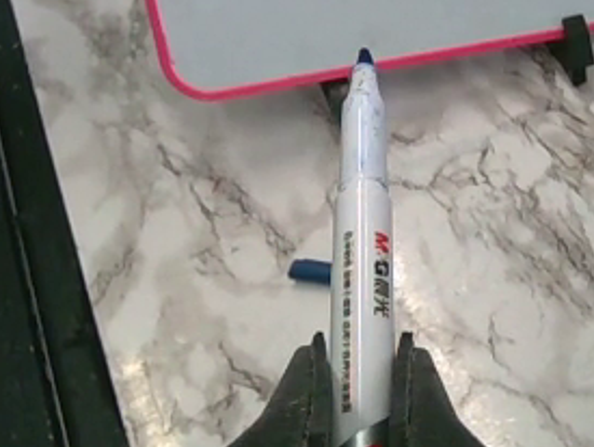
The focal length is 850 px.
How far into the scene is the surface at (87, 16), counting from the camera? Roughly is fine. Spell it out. Six hundred thirty-six millimetres
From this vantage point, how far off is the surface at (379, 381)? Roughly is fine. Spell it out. One hundred twenty-one millimetres
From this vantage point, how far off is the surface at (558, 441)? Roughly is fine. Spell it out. Three hundred ninety millimetres
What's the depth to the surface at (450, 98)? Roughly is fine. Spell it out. Five hundred nineteen millimetres
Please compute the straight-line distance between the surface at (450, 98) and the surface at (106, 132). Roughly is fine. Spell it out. Two hundred twenty-one millimetres
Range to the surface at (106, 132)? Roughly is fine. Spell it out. Five hundred sixty-seven millimetres
